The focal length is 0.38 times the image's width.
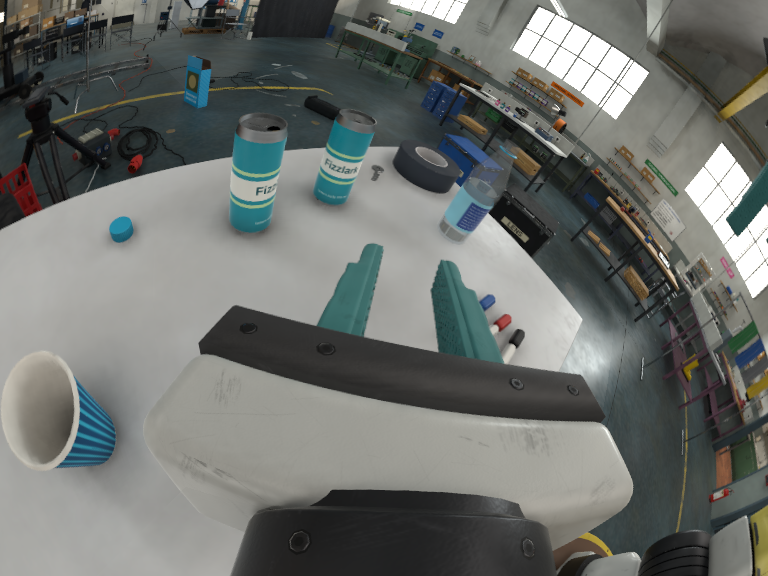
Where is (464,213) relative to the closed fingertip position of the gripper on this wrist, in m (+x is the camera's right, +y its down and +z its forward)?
(0.117, -0.111, 0.275)

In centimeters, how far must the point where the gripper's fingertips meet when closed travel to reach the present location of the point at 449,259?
30.9

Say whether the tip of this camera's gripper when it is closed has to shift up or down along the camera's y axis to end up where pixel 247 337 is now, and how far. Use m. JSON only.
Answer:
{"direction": "down", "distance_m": 0.024}

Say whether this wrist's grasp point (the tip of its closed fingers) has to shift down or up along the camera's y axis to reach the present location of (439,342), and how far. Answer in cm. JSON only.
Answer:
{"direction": "down", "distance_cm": 3.8}

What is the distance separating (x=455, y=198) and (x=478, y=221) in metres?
0.055

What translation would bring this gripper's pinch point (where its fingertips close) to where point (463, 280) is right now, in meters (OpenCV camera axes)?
(0.112, 0.000, 0.273)

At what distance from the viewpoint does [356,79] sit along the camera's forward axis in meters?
4.882

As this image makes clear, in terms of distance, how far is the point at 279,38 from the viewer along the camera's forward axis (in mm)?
6366

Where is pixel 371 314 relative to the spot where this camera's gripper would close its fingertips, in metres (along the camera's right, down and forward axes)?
(-0.030, 0.043, 0.164)

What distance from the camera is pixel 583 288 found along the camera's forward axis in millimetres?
2961

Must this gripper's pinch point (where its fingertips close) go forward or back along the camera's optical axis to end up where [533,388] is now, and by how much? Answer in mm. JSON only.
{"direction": "back", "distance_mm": 115}

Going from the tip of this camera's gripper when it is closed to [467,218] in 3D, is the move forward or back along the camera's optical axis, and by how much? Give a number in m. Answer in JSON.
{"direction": "forward", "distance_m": 0.279}

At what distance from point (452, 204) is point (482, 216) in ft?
0.180

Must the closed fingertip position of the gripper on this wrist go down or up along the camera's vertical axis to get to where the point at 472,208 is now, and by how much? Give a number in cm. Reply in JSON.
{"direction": "up", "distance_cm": 11.7}

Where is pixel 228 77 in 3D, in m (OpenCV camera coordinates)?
(-2.241, -3.033, 3.052)

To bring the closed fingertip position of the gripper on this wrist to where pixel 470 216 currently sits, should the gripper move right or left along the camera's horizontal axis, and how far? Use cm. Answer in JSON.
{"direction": "right", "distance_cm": 12.7}

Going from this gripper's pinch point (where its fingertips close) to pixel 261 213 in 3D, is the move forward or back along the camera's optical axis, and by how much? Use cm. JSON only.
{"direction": "forward", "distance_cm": 14.2}

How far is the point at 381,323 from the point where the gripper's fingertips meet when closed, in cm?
17.1

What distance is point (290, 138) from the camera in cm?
242.6

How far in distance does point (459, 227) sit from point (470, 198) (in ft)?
0.187
